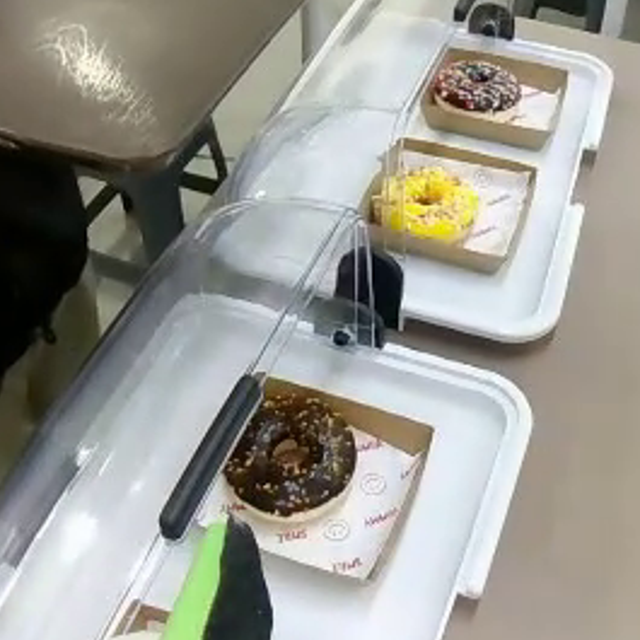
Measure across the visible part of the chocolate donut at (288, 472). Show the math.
True size ≈ 8.8 cm
Edges: (263, 514), (327, 406)
Apparent size = √((327 − 263)² + (514 − 406)²) = 126 px
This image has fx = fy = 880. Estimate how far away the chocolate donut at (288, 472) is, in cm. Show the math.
Distance from the camera = focal length × true size ÷ apparent size = 880 × 8.8 ÷ 126 = 61.5 cm
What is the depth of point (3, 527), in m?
0.530
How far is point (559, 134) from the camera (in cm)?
91.1
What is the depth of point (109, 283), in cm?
188.2
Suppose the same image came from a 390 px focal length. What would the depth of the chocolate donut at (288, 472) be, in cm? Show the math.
Distance from the camera = focal length × true size ÷ apparent size = 390 × 8.8 ÷ 126 = 27.2 cm
